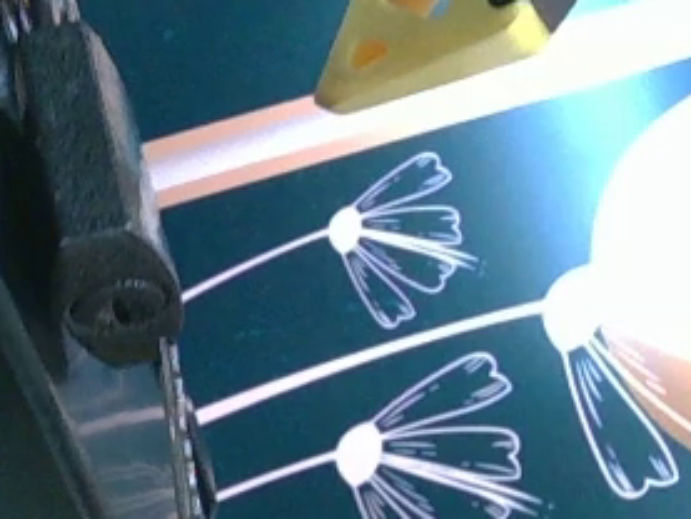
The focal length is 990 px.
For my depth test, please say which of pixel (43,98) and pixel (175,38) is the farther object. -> Pixel (175,38), it's more distant.
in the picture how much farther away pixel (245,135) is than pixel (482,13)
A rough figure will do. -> by 485 mm
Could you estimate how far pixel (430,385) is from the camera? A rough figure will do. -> It's about 671 mm away.
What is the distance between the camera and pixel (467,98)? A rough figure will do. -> Close to 654 mm.
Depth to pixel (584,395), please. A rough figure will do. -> Roughly 686 mm from the viewpoint.
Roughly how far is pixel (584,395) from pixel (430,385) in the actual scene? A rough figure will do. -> Roughly 103 mm.
